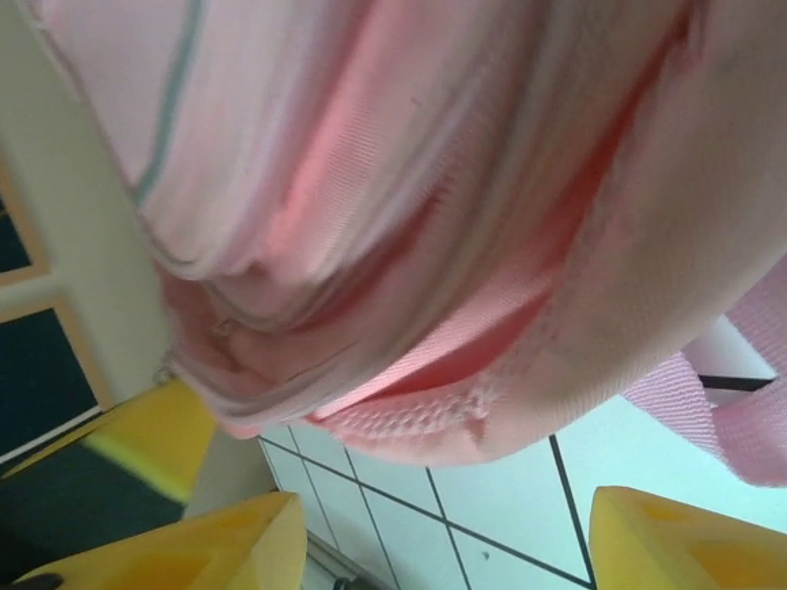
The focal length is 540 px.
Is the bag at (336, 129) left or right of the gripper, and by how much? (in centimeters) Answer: left: 2.6
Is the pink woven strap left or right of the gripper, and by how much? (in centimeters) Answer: right: 8.4
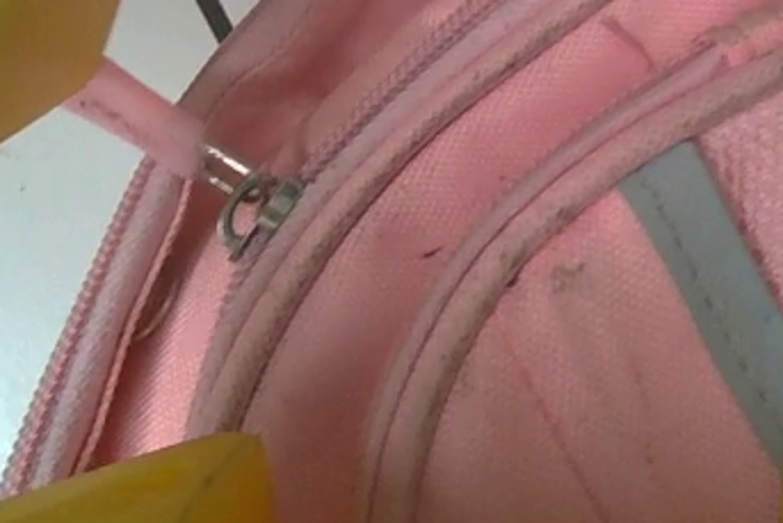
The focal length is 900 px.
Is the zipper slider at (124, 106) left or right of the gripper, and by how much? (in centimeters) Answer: left: 4.8
